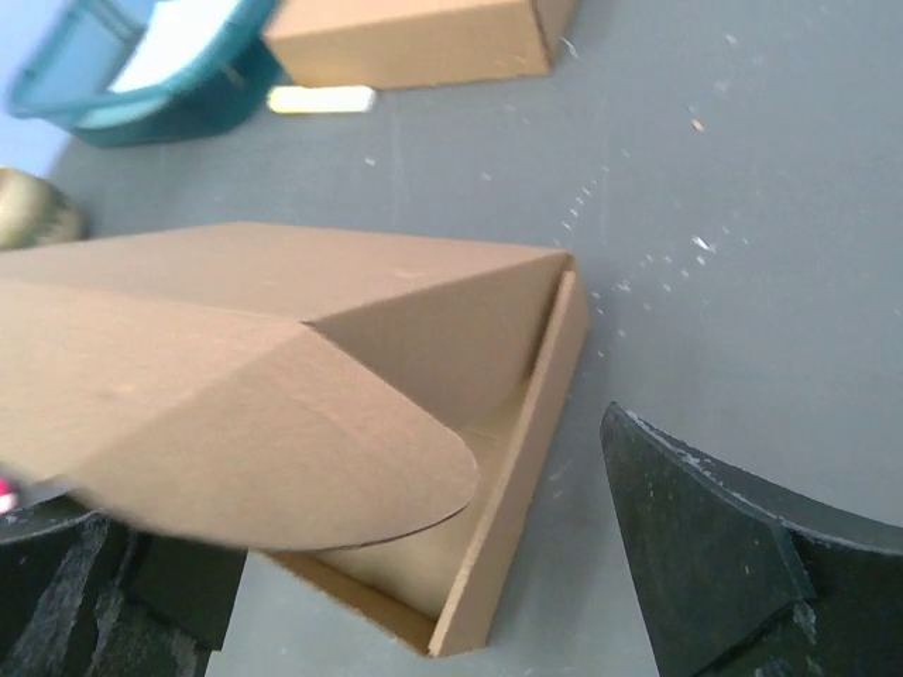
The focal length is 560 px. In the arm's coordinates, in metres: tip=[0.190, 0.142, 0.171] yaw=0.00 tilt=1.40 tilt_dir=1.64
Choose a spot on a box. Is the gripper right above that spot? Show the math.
Box: pixel (390, 43)
Where the gripper would land: (568, 527)
Gap right in the image ≈ -0.091 m
Gap up in the image ≈ 0.377 m
Image right, in the arm's axes = (cos(yaw), sin(yaw)) = (cos(0.00), sin(0.00)) = (1.000, 0.000)
Image up, in the arm's axes = (-sin(yaw), cos(yaw)) = (0.000, 1.000)
Move = gap right · image right + gap up · image up = -0.091 · (1.000, 0.000) + 0.377 · (0.000, 1.000) = (-0.091, 0.377) m
Target = tip + move = (0.190, 0.142) + (-0.091, 0.377) = (0.099, 0.519) m
Length of the move = √((-0.091)² + 0.377²) = 0.388 m
Lined up (within 0.02 m)? 0.388 ≥ 0.02, so no
